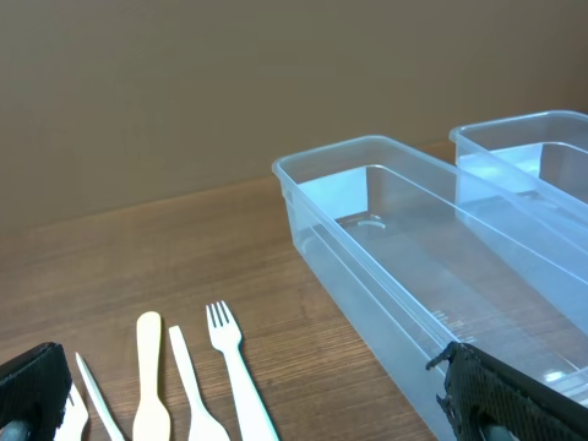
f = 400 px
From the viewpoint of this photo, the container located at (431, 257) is 39.7 cm away.
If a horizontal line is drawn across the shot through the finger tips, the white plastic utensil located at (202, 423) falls below it.
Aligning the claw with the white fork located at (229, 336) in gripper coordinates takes 2.5 cm to the left and 17.0 cm down.
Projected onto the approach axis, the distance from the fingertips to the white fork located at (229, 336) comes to 19.7 cm.
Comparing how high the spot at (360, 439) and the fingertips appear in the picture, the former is lower.
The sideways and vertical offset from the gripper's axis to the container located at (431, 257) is 17.3 cm to the right and 13.5 cm down.
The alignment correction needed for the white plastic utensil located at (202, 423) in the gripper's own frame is 3.9 cm to the left and 17.7 cm down.
